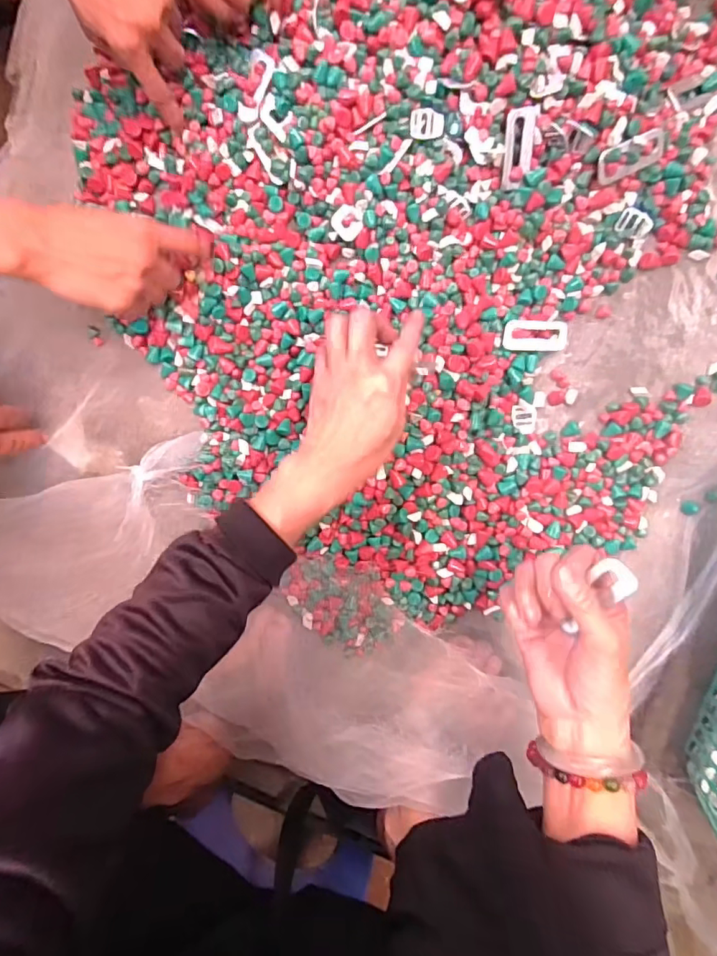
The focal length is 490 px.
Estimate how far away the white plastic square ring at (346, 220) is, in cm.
46.3
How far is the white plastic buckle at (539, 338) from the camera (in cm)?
45.7
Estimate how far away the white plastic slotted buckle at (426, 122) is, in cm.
42.5
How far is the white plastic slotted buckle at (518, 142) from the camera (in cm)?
42.1
